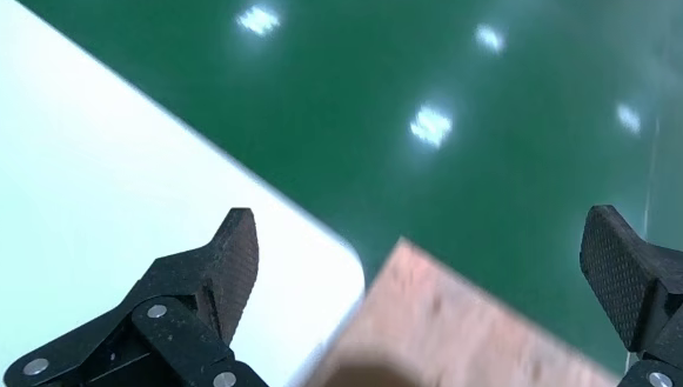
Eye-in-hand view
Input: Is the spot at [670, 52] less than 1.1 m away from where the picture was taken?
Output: yes
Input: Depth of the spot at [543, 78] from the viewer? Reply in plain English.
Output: I'd estimate 0.548 m.
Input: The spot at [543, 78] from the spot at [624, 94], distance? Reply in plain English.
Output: They're about 0.101 m apart.
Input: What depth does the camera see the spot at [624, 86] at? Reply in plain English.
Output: Maybe 0.562 m.
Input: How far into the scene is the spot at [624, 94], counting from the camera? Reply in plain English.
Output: Roughly 0.556 m.
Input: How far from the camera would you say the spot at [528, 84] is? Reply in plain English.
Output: The spot at [528, 84] sits about 0.538 m away.
